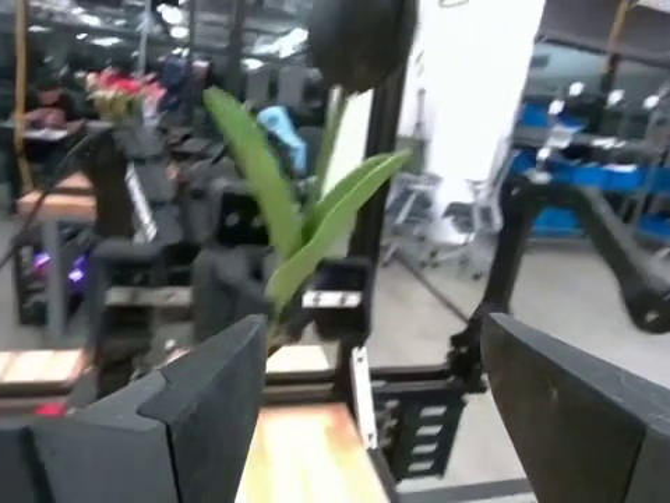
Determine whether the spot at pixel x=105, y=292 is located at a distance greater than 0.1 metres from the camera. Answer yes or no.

yes

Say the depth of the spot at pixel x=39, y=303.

2.23 metres

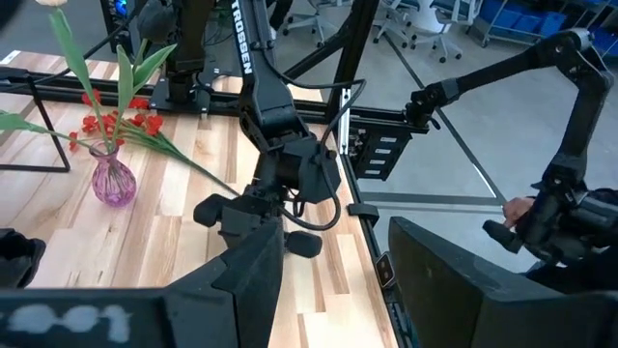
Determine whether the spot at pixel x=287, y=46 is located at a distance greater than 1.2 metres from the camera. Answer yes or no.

yes

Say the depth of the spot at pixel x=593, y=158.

2.85 metres

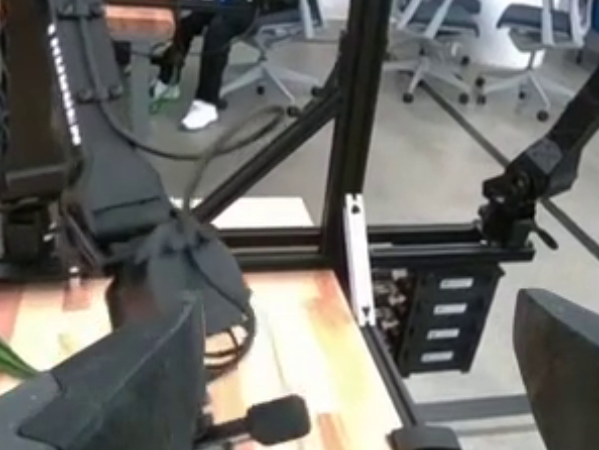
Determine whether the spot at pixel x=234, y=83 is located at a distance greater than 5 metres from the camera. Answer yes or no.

no

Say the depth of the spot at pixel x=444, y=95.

3.96 metres

